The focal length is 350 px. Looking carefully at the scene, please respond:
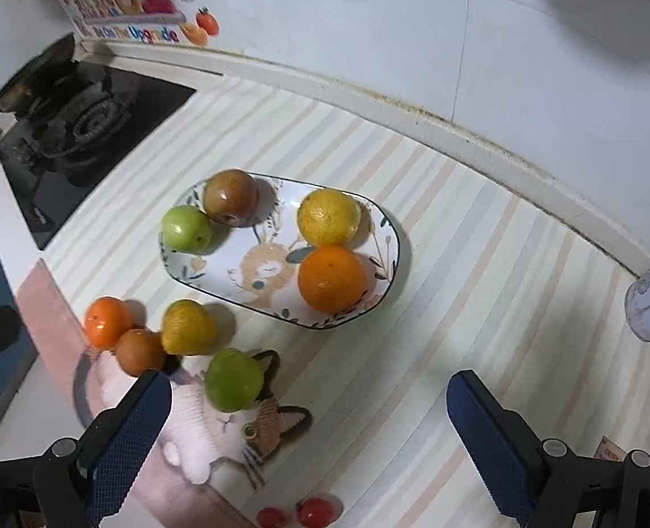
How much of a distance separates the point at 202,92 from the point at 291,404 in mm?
548

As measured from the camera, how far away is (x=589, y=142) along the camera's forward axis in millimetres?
278

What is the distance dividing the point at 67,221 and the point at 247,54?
0.419 meters

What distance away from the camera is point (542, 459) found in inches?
2.45

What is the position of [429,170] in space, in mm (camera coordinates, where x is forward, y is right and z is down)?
(426, 134, -119)

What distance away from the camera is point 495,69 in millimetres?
296

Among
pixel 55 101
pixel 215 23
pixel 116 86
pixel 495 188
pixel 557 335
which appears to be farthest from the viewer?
pixel 55 101

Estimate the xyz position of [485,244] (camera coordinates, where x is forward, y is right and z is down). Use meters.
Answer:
(0.373, 0.183, -0.023)

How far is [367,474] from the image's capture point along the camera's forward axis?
0.930 ft

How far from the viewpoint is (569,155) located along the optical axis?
31.1cm

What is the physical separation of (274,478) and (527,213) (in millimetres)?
412

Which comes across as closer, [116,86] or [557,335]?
[557,335]

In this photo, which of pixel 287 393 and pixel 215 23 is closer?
pixel 287 393

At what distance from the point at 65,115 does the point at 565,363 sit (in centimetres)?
95.9

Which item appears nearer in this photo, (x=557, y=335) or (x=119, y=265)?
(x=557, y=335)

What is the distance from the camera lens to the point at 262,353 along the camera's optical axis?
34.8 centimetres

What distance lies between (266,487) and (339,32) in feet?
1.716

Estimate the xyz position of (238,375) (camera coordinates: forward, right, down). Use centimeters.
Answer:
(29.5, -7.6, 9.9)

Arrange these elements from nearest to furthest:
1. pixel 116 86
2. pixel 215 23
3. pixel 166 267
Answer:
pixel 166 267, pixel 215 23, pixel 116 86

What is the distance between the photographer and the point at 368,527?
10.19 inches

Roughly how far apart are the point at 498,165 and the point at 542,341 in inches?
8.46

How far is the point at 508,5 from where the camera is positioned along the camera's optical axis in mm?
225

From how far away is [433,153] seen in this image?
437 mm
